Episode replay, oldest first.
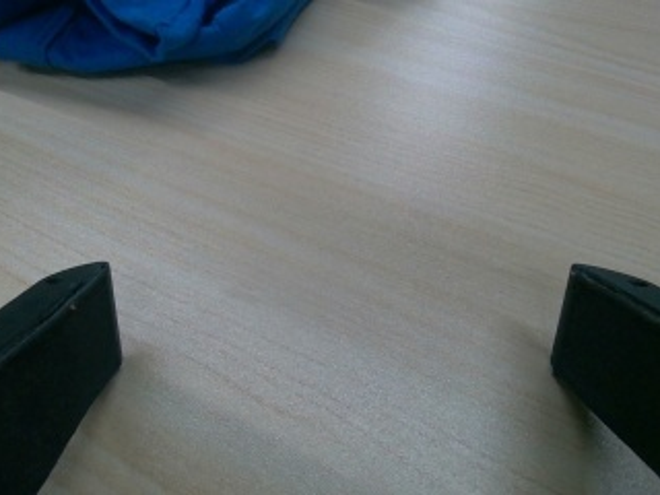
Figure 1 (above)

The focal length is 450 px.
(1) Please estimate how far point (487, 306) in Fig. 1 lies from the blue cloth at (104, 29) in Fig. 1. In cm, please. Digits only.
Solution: 14.3
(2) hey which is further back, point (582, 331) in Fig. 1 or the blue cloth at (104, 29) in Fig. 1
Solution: blue cloth at (104, 29) in Fig. 1
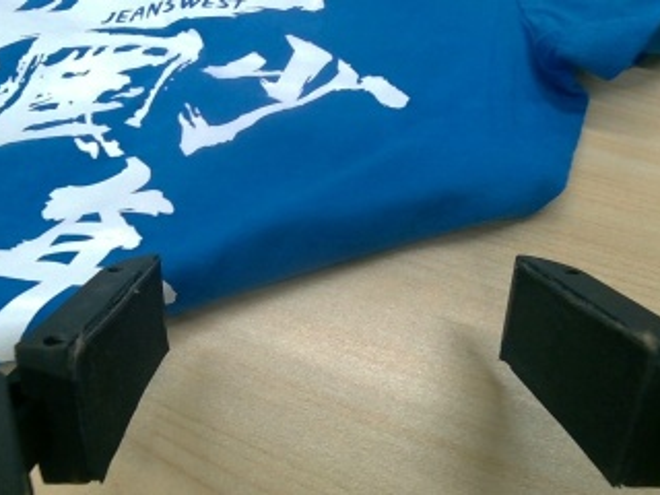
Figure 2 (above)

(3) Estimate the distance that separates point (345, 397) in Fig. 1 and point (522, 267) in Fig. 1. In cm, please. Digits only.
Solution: 5.6
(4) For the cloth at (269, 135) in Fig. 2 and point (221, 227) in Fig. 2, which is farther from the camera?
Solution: cloth at (269, 135) in Fig. 2
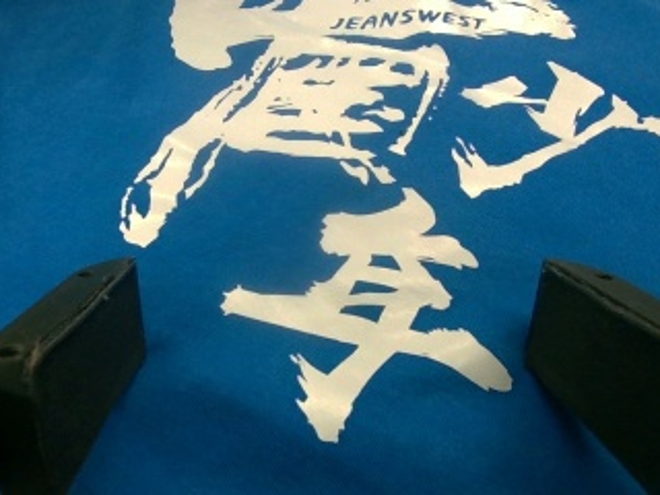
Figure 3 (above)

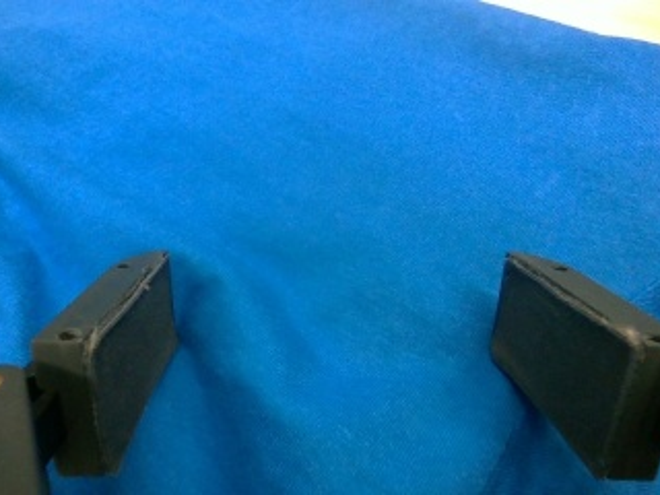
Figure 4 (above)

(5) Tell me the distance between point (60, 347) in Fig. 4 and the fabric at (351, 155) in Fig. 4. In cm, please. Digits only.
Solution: 8.7
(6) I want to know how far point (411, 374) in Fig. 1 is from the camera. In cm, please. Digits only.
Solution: 9.7
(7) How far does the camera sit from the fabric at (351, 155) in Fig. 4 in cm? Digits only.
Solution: 12.4
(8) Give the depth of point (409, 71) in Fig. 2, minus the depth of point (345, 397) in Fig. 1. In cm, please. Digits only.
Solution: 6.5
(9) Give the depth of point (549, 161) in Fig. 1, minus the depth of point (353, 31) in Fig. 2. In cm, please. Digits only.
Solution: -2.8
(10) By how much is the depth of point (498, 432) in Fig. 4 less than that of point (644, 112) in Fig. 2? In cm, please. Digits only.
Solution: 7.0
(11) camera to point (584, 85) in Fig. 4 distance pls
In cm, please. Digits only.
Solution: 13.8
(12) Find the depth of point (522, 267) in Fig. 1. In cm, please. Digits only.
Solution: 11.5
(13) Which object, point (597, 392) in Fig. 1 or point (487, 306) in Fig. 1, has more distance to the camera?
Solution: point (487, 306) in Fig. 1
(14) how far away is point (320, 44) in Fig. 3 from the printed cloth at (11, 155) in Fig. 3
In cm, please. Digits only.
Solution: 10.3
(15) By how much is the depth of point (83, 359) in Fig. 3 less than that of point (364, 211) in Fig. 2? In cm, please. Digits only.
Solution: 4.5
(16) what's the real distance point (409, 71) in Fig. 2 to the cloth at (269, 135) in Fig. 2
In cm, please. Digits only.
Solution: 6.2
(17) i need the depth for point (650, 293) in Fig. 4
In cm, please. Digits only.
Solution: 10.2
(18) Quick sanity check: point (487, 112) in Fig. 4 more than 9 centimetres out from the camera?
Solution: Yep
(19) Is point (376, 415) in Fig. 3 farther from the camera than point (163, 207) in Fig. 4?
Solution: Nope
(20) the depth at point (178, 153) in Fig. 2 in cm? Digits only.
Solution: 12.0
